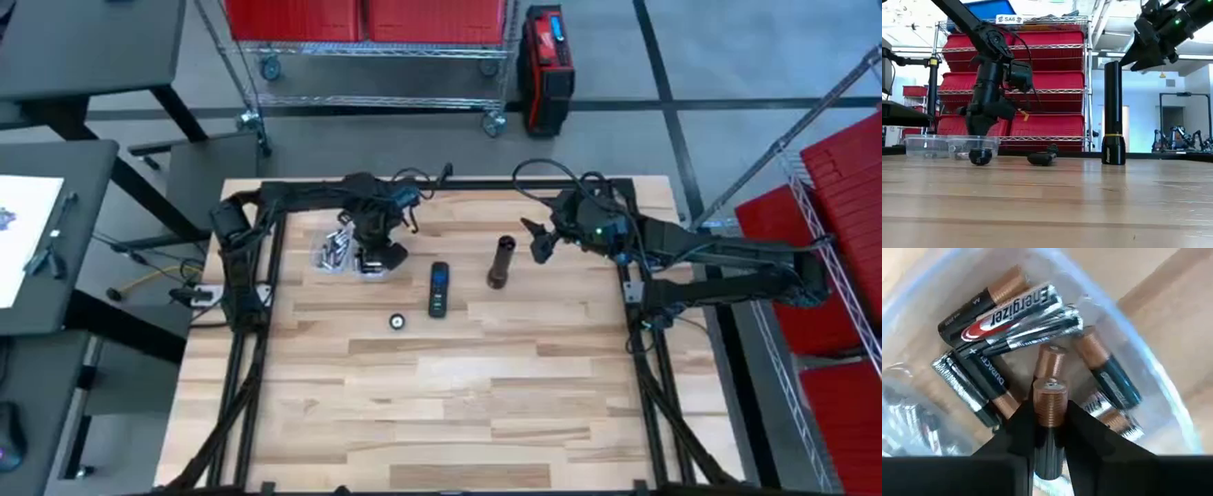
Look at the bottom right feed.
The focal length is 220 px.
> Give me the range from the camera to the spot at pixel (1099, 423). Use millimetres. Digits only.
81
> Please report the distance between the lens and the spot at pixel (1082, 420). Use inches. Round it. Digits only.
3
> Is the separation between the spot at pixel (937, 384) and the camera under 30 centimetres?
yes
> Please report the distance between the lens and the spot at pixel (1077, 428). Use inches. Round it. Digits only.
3
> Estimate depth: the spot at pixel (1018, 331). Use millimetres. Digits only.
108
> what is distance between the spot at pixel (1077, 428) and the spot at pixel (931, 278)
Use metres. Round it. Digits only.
0.12
